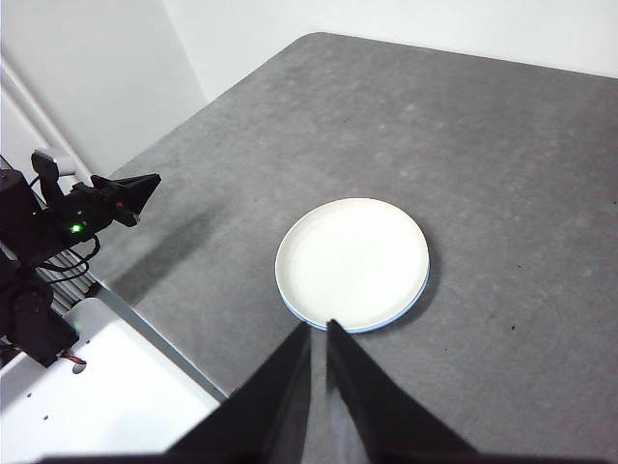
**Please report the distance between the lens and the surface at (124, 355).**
585mm

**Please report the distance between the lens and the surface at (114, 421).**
526mm

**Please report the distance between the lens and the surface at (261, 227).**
682mm

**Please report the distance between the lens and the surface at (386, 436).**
70mm

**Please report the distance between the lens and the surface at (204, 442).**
69mm

